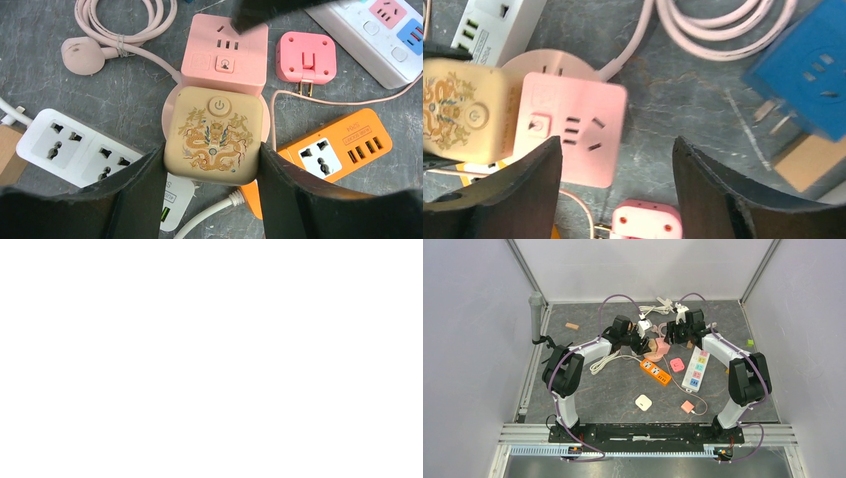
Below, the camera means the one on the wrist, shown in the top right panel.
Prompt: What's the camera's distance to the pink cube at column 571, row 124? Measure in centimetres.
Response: 16.6 cm.

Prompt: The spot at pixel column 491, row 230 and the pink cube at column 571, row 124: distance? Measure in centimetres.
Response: 10.1 cm.

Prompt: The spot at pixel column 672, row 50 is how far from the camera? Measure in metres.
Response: 0.235 m.

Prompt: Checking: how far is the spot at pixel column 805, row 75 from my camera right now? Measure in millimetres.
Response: 165 mm.

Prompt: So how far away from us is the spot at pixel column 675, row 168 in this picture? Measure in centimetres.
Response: 14.4 cm.

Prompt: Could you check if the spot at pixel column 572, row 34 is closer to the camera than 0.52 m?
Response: Yes.

